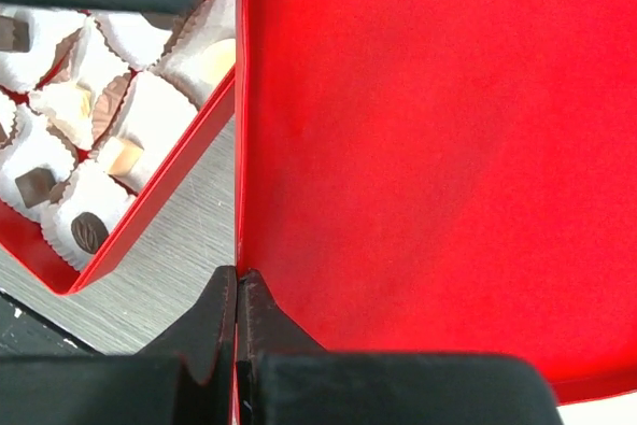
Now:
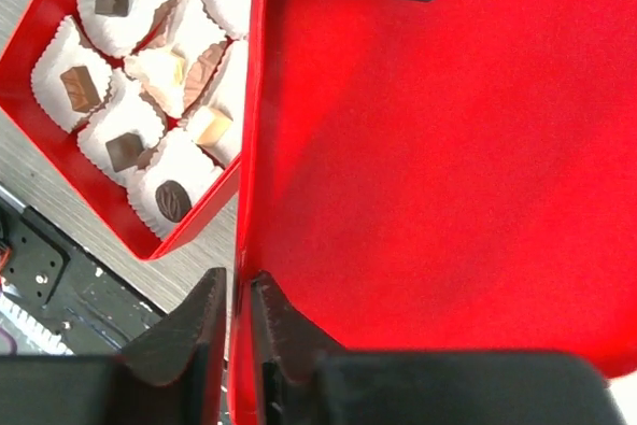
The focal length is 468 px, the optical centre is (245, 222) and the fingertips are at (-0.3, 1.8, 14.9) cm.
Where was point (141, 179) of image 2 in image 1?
[55, 213]
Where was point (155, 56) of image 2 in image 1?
[60, 90]
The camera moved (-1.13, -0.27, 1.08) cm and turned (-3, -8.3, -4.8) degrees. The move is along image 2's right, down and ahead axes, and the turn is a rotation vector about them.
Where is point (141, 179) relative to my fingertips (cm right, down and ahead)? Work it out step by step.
Match in image 1: (55, 213)
Lens distortion: small
Without the rotation = (55, 213) rotated by (3, 8.3, 4.8) degrees = (132, 177)
Parallax in x = 132 - 141 = -9 px, too small to triangulate
Depth ≈ 38.5 cm
Right of the camera = (x - centre x) × depth / focal length = (141 - 245) × 38.5 / 468 = -8.6 cm
Down from the camera = (y - centre y) × depth / focal length = (179 - 222) × 38.5 / 468 = -3.5 cm
Offset = (right, down, depth) - fingertips = (-8.6, -3.5, 38.5) - (-0.3, 1.8, 14.9) = (-8.3, -5.3, 23.6) cm
Between the fingers? no
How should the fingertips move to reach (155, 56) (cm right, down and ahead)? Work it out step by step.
Match in image 1: (60, 90)
Lens distortion: small, but the parallax is too slight for a reliable depth
Depth ≈ 35.3 cm
Right of the camera = (x - centre x) × depth / focal length = (155 - 245) × 35.3 / 468 = -6.8 cm
Down from the camera = (y - centre y) × depth / focal length = (56 - 222) × 35.3 / 468 = -12.5 cm
Offset = (right, down, depth) - fingertips = (-6.8, -12.5, 35.3) - (-0.3, 1.8, 14.9) = (-6.5, -14.3, 20.4) cm
Between the fingers? no
